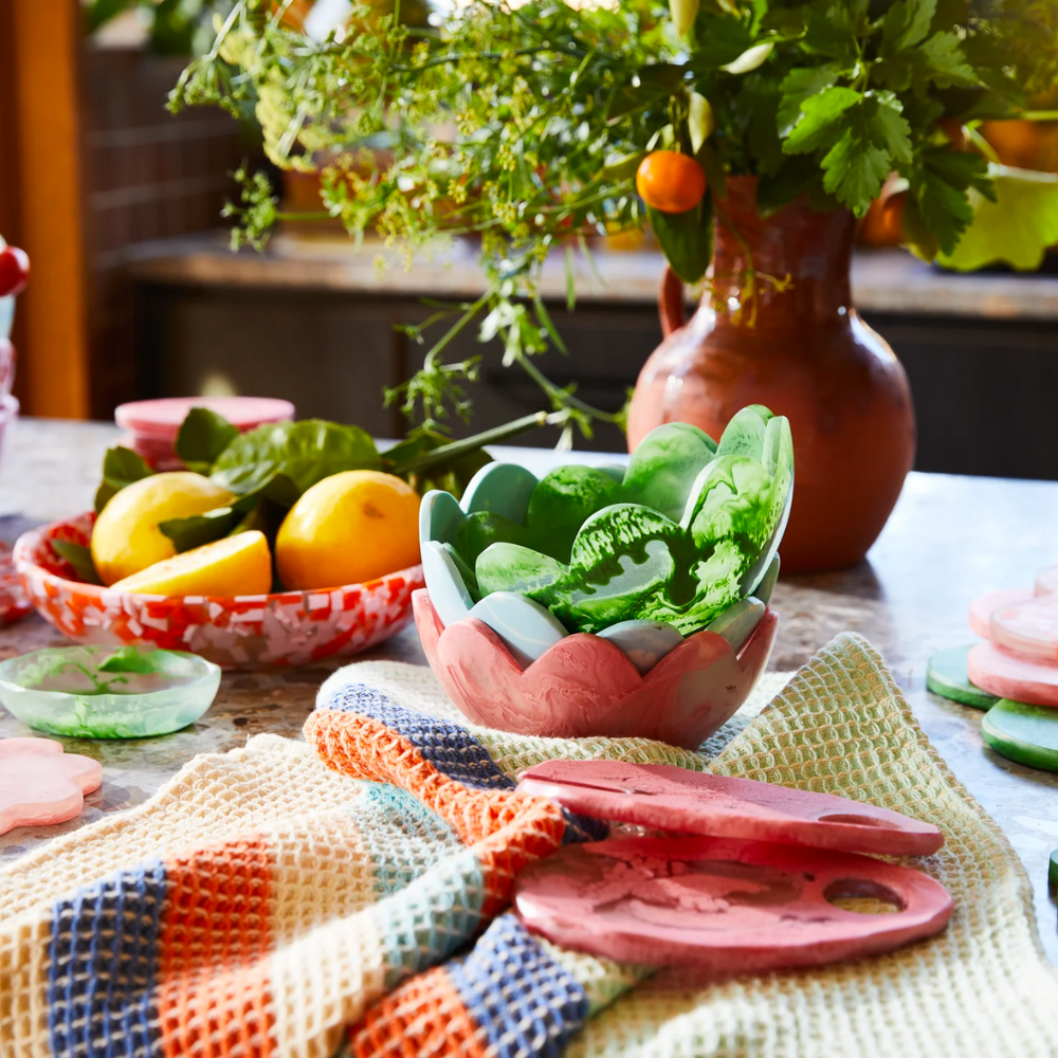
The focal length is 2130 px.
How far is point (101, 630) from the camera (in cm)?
104.5
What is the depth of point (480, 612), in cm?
90.1
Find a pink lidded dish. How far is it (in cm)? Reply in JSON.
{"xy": [174, 409], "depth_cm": 138.2}
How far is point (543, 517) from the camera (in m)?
1.00
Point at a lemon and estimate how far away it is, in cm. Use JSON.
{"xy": [208, 570], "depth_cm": 105.2}
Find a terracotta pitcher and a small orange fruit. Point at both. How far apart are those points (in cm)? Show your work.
Terracotta pitcher: at (790, 370), depth ≈ 120.4 cm
Small orange fruit: at (670, 181), depth ≈ 112.1 cm
Difference across the image ≈ 11.9 cm
Depth difference = 120.4 - 112.1 = 8.3 cm
Total distance = √(difference across the image² + depth difference²) = √(11.9² + 8.3²) = 14.5 cm
